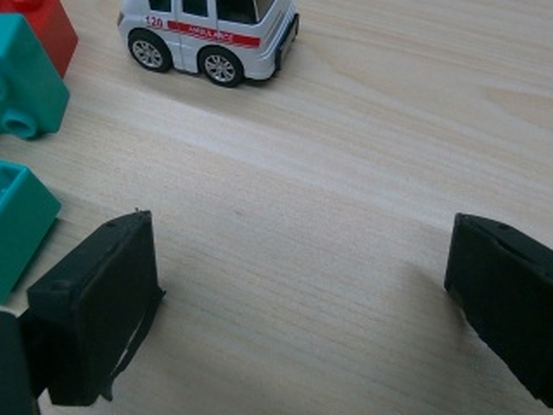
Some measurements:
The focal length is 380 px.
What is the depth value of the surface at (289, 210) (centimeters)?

11.5 cm

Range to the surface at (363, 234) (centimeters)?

11.2 cm

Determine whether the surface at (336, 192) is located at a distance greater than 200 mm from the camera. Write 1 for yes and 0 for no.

0

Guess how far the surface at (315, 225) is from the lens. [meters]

0.113 m

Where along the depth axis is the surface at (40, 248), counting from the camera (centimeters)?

10.6 cm

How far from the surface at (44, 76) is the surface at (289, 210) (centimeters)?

9.0 cm

